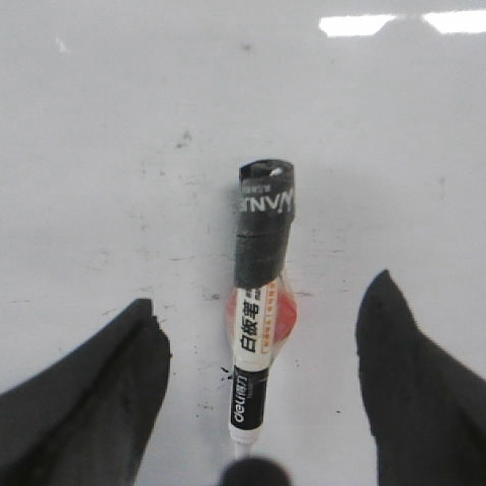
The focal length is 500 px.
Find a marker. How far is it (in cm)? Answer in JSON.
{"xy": [262, 298], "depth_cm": 18.9}
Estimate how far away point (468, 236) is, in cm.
20.5
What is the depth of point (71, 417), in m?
0.072
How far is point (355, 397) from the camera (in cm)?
23.4
